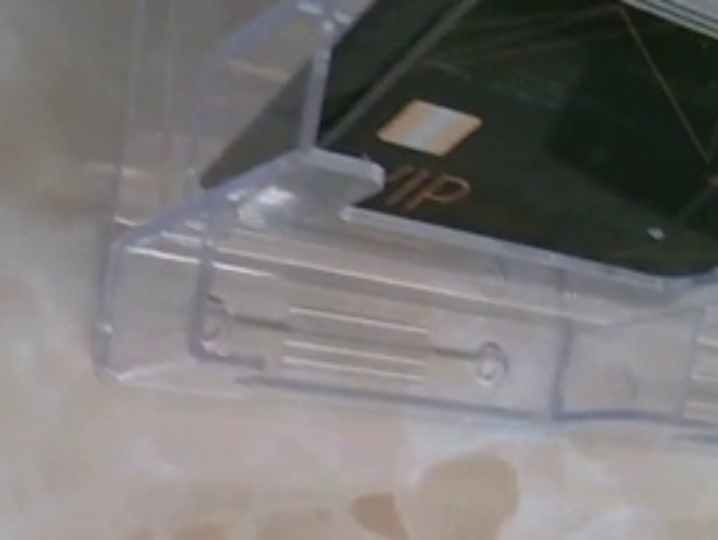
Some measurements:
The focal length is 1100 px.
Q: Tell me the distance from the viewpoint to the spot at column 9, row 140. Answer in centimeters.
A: 16.1 cm.
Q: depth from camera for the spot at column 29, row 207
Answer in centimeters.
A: 16.3 cm.
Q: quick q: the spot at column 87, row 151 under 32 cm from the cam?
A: Yes.
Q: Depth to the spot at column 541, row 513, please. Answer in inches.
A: 8.9 in.
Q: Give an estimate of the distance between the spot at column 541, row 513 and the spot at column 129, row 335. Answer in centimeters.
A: 9.8 cm.
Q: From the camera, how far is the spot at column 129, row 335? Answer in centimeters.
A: 17.2 cm.
